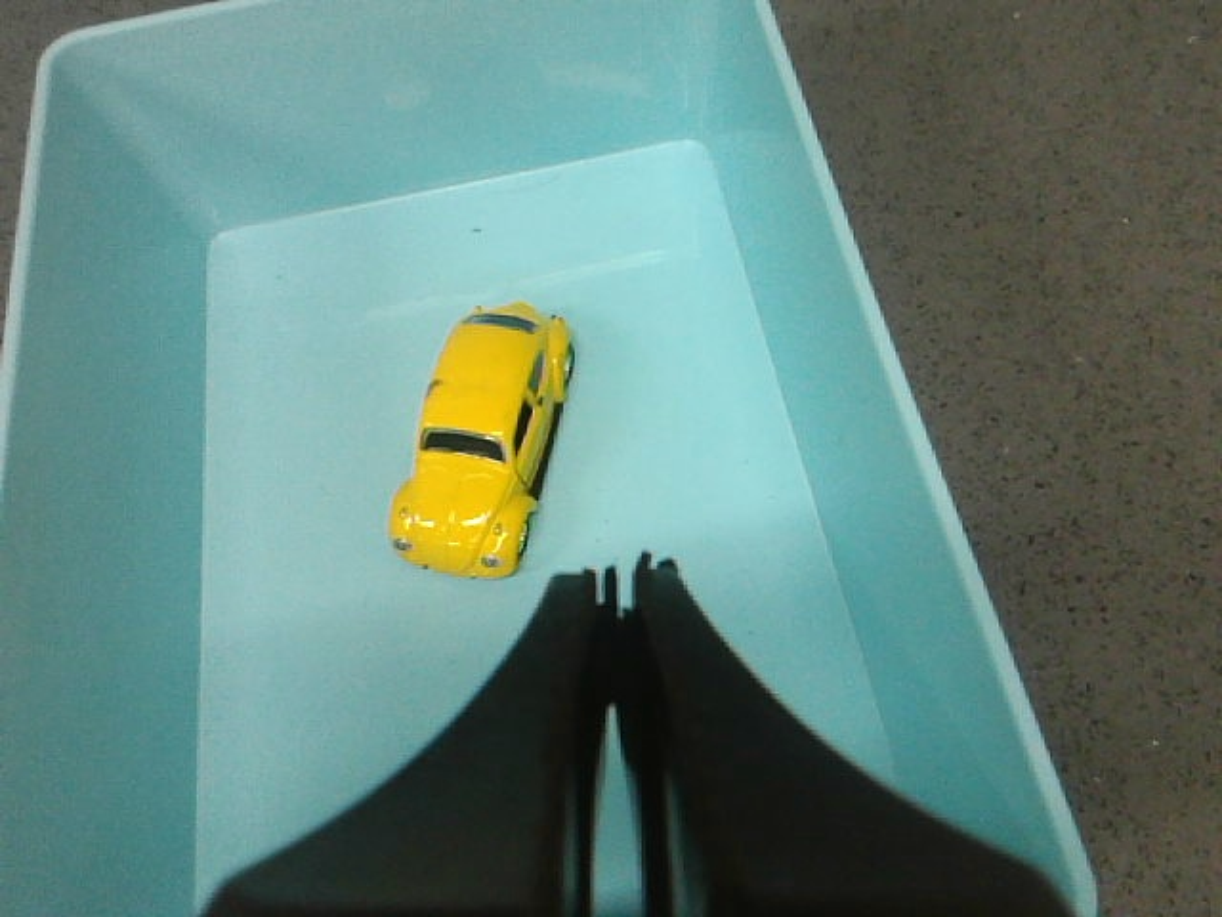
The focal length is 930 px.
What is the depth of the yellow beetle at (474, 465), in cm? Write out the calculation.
Real size ≈ 9.9 cm
Endpoints: (446, 572), (517, 303)
Size in pixels = √((517 - 446)² + (572 - 303)²) = 278 px
Depth = focal length × real size / size in pixels = 930 × 9.9 / 278 = 33.1 cm
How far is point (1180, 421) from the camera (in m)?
0.334
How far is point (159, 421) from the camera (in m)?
0.332
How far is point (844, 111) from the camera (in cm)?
41.2
